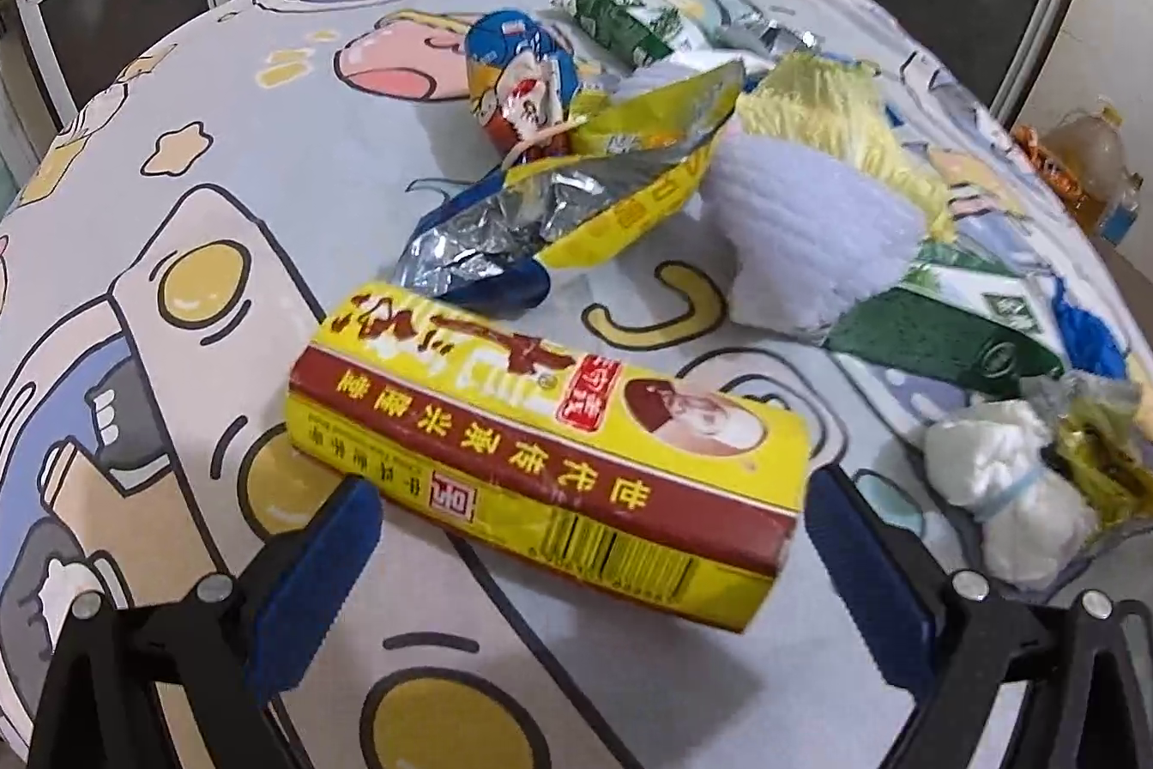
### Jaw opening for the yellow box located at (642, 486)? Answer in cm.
4.7 cm

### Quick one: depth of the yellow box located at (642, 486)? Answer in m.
0.101 m

